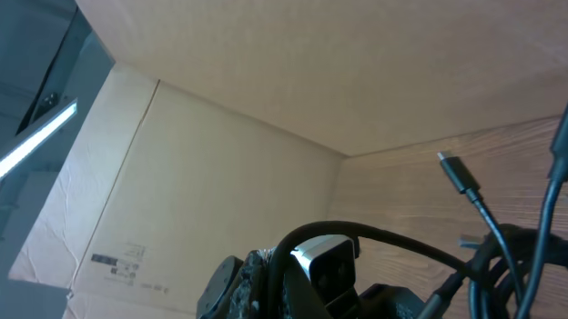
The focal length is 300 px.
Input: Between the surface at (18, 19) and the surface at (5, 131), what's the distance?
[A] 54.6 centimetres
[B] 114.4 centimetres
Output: B
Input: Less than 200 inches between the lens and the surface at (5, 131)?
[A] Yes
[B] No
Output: A
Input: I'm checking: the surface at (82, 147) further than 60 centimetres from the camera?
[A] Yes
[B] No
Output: A
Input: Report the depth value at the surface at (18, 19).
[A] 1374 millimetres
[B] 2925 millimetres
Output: B
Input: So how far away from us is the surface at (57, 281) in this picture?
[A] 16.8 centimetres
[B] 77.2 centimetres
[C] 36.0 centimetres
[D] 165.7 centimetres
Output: B
